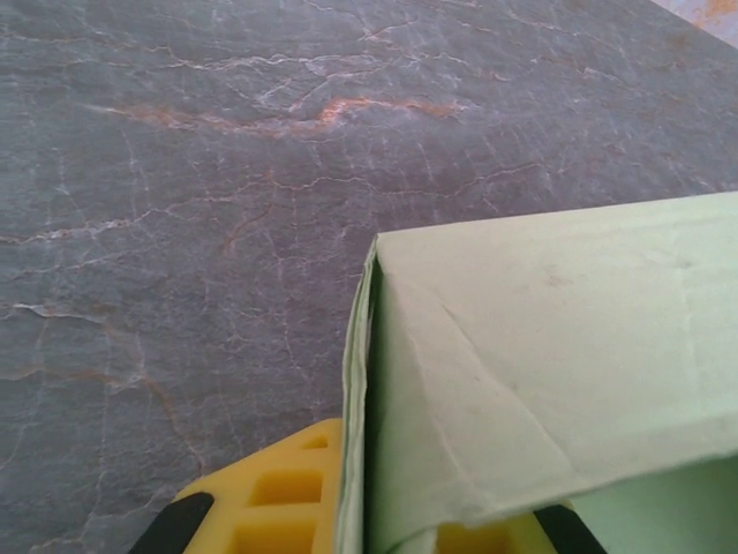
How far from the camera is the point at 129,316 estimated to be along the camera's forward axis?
143 mm

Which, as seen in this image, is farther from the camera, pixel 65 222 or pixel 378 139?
pixel 378 139

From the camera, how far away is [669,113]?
344 millimetres

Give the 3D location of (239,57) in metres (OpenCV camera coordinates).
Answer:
(-0.056, -0.100, 0.203)

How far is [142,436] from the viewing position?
132 millimetres

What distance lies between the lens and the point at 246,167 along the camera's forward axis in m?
0.182

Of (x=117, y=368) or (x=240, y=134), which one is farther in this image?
(x=240, y=134)

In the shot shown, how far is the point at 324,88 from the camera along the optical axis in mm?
216

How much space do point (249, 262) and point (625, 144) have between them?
0.880 feet

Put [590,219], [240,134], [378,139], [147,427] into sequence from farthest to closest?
1. [378,139]
2. [240,134]
3. [147,427]
4. [590,219]

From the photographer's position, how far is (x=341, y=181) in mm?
197

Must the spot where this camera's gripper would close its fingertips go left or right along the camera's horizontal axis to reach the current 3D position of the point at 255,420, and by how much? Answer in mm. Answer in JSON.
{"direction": "left", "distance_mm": 36}

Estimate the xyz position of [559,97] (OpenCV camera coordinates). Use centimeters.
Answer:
(12.8, -11.7, 29.3)

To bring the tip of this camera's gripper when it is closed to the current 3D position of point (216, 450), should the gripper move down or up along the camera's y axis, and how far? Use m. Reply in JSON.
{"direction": "down", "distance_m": 0.018}

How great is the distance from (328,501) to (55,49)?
19.5 centimetres

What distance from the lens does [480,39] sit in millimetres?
284

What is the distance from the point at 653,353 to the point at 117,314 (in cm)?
14.2

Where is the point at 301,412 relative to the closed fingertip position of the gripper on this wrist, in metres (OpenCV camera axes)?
(-0.022, 0.010, 0.058)

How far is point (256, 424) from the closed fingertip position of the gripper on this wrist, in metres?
0.063

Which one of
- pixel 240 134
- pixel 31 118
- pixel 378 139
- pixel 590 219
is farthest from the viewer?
pixel 378 139

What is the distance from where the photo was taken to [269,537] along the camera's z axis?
5.9 centimetres

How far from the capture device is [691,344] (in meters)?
0.072

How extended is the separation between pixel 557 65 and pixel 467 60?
0.271ft

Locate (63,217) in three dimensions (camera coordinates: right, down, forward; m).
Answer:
(-0.098, -0.020, 0.148)

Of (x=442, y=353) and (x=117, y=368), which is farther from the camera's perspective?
(x=117, y=368)

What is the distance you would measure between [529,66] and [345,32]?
13.1 centimetres

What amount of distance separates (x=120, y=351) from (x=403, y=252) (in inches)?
4.11
